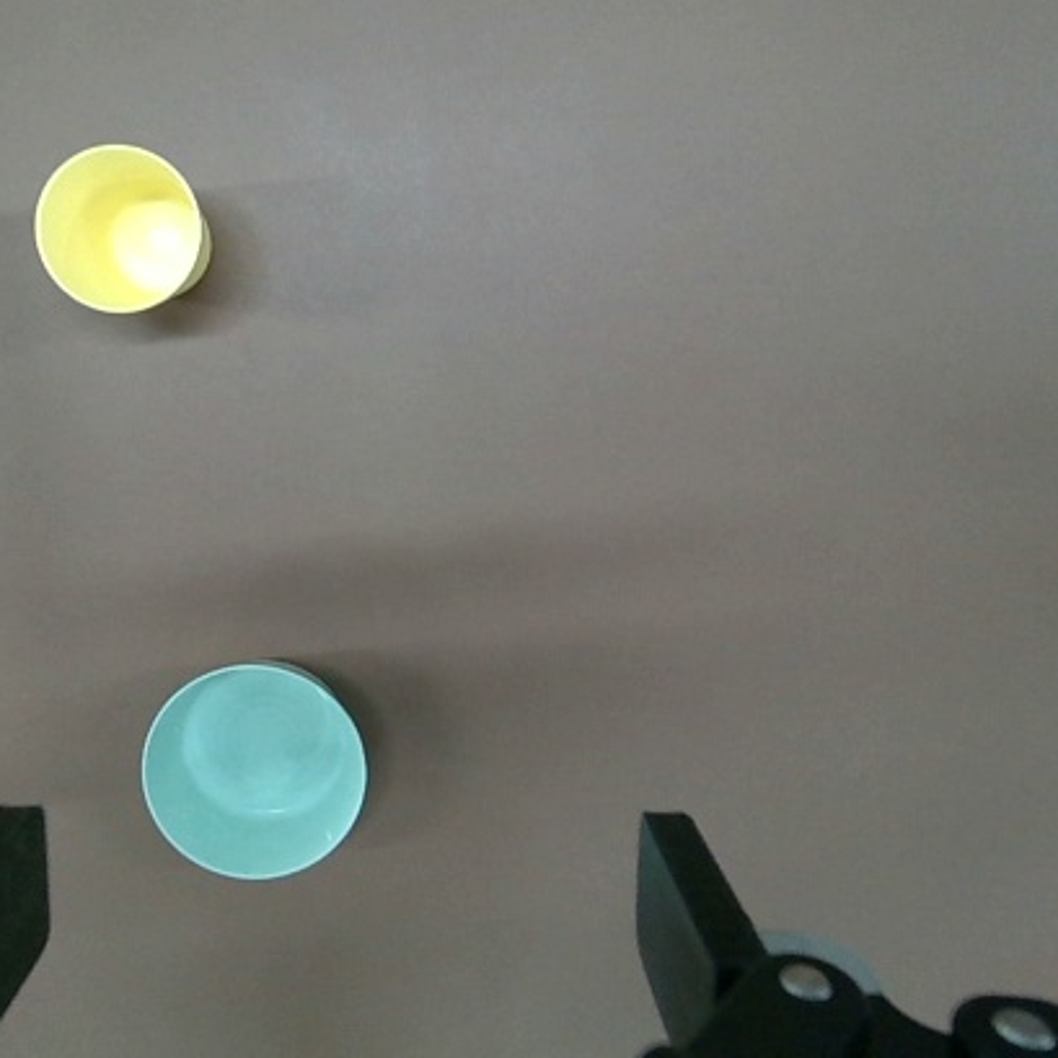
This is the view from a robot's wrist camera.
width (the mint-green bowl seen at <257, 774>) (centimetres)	12.2
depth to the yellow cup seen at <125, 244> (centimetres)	53.9
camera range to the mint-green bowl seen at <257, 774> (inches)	22.8
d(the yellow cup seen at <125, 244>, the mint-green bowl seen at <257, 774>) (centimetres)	30.8
